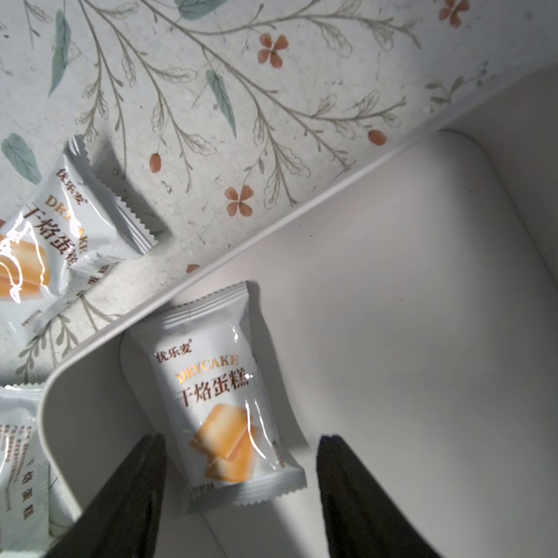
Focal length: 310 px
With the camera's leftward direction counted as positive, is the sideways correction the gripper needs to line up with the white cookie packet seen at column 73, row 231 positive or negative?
positive
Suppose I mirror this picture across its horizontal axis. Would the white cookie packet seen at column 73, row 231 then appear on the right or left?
left
